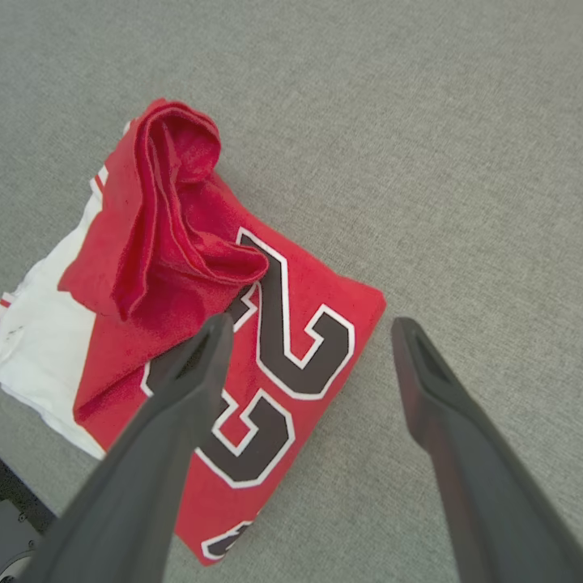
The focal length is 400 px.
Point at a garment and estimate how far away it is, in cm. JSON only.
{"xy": [176, 260], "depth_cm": 16.4}
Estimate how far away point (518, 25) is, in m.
0.265
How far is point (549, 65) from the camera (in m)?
0.250
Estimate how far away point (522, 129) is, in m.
0.235
